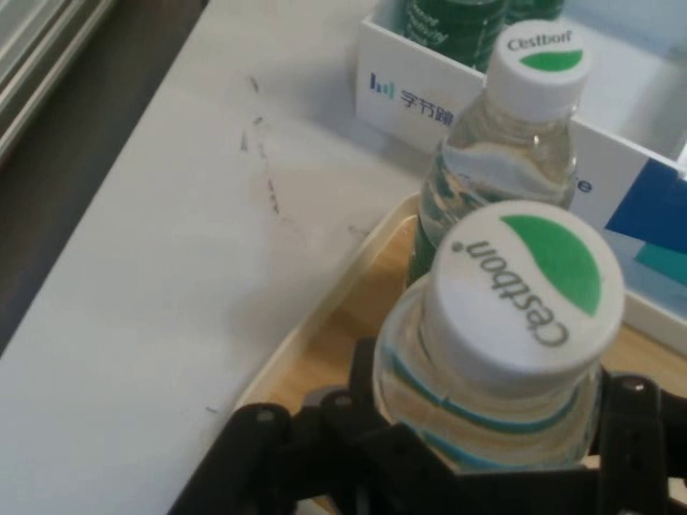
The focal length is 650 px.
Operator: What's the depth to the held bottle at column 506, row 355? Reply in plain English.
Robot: The estimated depth of the held bottle at column 506, row 355 from the camera is 0.110 meters.
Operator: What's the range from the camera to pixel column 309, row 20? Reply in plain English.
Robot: In camera coordinates, pixel column 309, row 20 has a depth of 0.506 meters.
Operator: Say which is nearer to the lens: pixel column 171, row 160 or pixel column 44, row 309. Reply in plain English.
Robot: In this photo, of pixel column 171, row 160 and pixel column 44, row 309, the one closer to the camera is pixel column 44, row 309.
